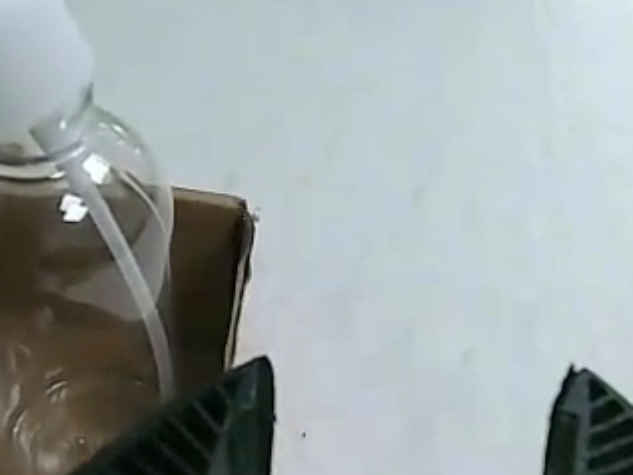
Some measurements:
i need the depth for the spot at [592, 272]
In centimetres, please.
27.2
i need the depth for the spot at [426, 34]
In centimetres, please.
34.8
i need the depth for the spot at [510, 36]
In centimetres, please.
35.2
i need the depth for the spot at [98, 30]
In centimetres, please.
32.9
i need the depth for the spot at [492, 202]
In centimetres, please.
28.8
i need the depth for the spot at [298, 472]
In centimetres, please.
21.8
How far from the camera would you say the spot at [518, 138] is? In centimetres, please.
31.1
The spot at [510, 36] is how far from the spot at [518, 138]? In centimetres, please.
6.1
